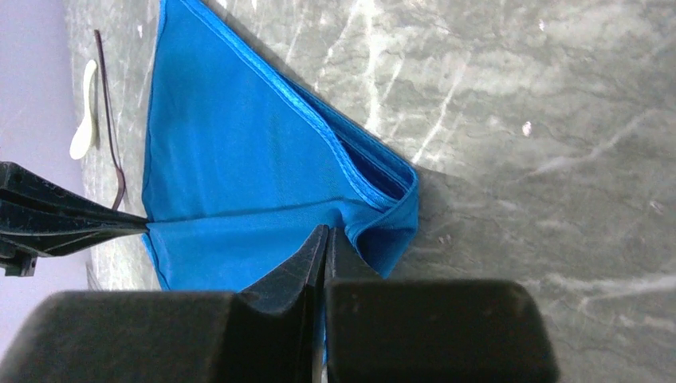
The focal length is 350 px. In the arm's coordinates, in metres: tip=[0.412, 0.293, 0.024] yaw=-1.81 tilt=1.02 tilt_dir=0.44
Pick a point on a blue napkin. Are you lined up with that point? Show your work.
Blue napkin: at (266, 169)
Where the gripper would land if it went straight down: (343, 230)
Gap right in the image ≈ -0.056 m
Gap up in the image ≈ 0.023 m
Image right, in the arm's axes = (cos(yaw), sin(yaw)) = (cos(-1.81), sin(-1.81)) = (-0.237, -0.972)
Image up, in the arm's axes = (-sin(yaw), cos(yaw)) = (0.972, -0.237)
Move = gap right × image right + gap up × image up = -0.056 × (-0.237, -0.972) + 0.023 × (0.972, -0.237) = (0.036, 0.049) m
Target = tip + move = (0.412, 0.293) + (0.036, 0.049) = (0.448, 0.342) m
Distance to move = √(0.036² + 0.049²) = 0.061 m
Lined up (within 0.02 m)? 0.061 ≥ 0.02, so no
